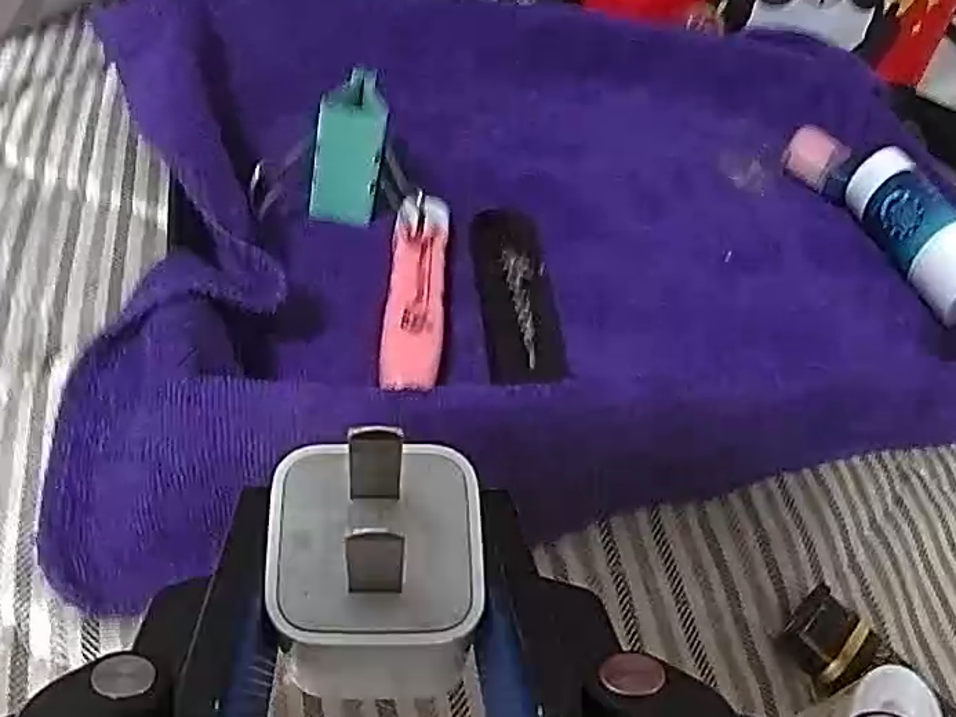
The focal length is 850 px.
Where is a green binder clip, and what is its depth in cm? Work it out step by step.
Location: (349, 149)
Edges: (340, 223), (357, 69)
Apparent size = √((357 - 340)² + (223 - 69)²) = 155 px
Real size ≈ 4.8 cm
Distance = focal length · real size / apparent size = 850 · 4.8 / 155 = 26.3 cm
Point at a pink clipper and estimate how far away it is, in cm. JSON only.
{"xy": [415, 294], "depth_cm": 23.3}
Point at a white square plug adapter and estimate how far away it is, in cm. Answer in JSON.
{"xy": [370, 563], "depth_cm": 9.4}
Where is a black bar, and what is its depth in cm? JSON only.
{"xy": [519, 294], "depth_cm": 24.2}
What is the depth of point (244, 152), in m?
0.276
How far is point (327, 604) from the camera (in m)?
0.095
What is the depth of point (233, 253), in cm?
21.5
